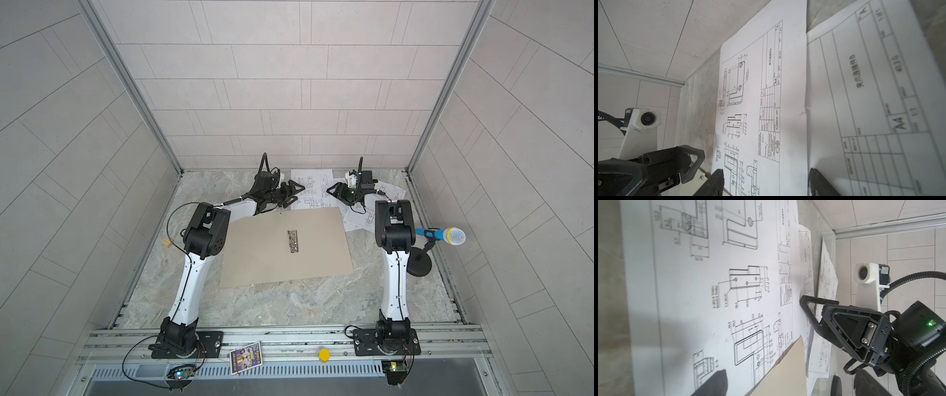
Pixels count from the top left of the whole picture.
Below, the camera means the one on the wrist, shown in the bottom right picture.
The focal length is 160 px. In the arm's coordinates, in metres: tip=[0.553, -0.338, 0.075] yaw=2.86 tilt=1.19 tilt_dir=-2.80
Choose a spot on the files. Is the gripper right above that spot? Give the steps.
Files: at (707, 256)
Where the gripper would land: (714, 361)
Error right in the image: about -0.011 m
Error up in the image: about 0.072 m
Image right, in the arm's axes = (cos(yaw), sin(yaw)) = (cos(2.86), sin(2.86)) = (-0.961, 0.278)
Image up, in the arm's axes = (-sin(yaw), cos(yaw)) = (-0.278, -0.961)
Move = error right * image right + error up * image up = -0.011 * (-0.961, 0.278) + 0.072 * (-0.278, -0.961) = (-0.009, -0.072) m
Target = tip + move = (0.553, -0.338) + (-0.009, -0.072) = (0.544, -0.410) m
Distance to move = sqrt((-0.009)^2 + (-0.072)^2) = 0.073 m
Lined up (within 0.02 m)? 0.073 >= 0.02, so no
